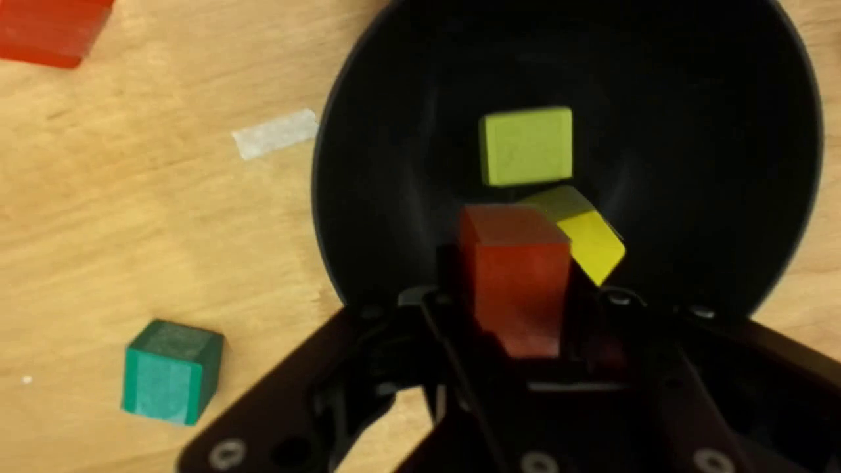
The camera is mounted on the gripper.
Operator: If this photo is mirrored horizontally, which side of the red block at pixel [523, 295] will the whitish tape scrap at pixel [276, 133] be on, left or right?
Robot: right
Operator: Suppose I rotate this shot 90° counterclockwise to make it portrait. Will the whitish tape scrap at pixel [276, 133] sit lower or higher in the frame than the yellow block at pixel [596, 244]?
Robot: lower
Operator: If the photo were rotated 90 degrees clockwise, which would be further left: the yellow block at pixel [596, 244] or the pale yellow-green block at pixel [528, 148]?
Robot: the yellow block
